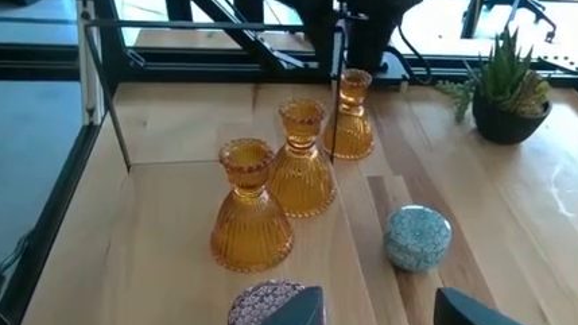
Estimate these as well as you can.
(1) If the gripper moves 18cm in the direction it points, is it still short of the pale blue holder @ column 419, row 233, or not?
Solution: Yes
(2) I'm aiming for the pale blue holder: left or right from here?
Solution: The lateral correction needed for the pale blue holder is to the right.
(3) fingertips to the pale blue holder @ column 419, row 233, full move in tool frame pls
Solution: In gripper coordinates, the offset from the fingertips to the pale blue holder @ column 419, row 233 is 5.8cm to the right, 9.1cm down and 28.0cm forward.
